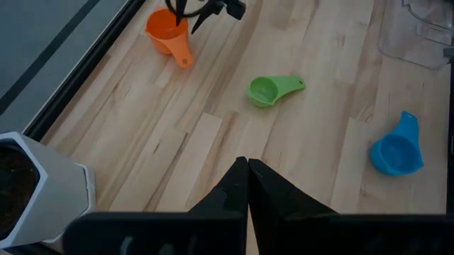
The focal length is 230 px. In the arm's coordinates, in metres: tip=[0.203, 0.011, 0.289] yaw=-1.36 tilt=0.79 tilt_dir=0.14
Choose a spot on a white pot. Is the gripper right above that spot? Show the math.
White pot: at (42, 188)
Spot straight below the gripper: (223, 217)
Offset right in the image ≈ -0.208 m
Offset up in the image ≈ 0.020 m
Image right, in the arm's axes = (cos(yaw), sin(yaw)) = (cos(-1.36), sin(-1.36)) = (0.209, -0.978)
Image up, in the arm's axes = (-sin(yaw), cos(yaw)) = (0.978, 0.209)
Move = offset right × image right + offset up × image up = -0.208 × (0.209, -0.978) + 0.020 × (0.978, 0.209) = (-0.024, 0.208) m
New position = tip + move = (0.203, 0.011) + (-0.024, 0.208) = (0.179, 0.219) m
Length of the move = √((-0.024)² + 0.208²) = 0.209 m
Lined up (within 0.02 m)? 0.209 ≥ 0.02, so no
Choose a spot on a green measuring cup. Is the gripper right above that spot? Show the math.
Green measuring cup: at (268, 90)
Spot straight below the gripper: (223, 217)
Offset right in the image ≈ 0.087 m
Offset up in the image ≈ 0.236 m
Image right, in the arm's axes = (cos(yaw), sin(yaw)) = (cos(-1.36), sin(-1.36)) = (0.209, -0.978)
Image up, in the arm's axes = (-sin(yaw), cos(yaw)) = (0.978, 0.209)
Move = offset right × image right + offset up × image up = 0.087 × (0.209, -0.978) + 0.236 × (0.978, 0.209) = (0.249, -0.036) m
New position = tip + move = (0.203, 0.011) + (0.249, -0.036) = (0.452, -0.025) m
Length of the move = √(0.249² + (-0.036)²) = 0.252 m
Lined up (within 0.02 m)? 0.252 ≥ 0.02, so no
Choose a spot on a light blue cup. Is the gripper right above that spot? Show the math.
Light blue cup: at (396, 150)
Spot straight below the gripper: (223, 217)
Offset right in the image ≈ 0.313 m
Offset up in the image ≈ 0.110 m
Image right, in the arm's axes = (cos(yaw), sin(yaw)) = (cos(-1.36), sin(-1.36)) = (0.209, -0.978)
Image up, in the arm's axes = (-sin(yaw), cos(yaw)) = (0.978, 0.209)
Move = offset right × image right + offset up × image up = 0.313 × (0.209, -0.978) + 0.110 × (0.978, 0.209) = (0.173, -0.283) m
New position = tip + move = (0.203, 0.011) + (0.173, -0.283) = (0.376, -0.272) m
Length of the move = √(0.173² + (-0.283)²) = 0.332 m
Lined up (within 0.02 m)? 0.332 ≥ 0.02, so no
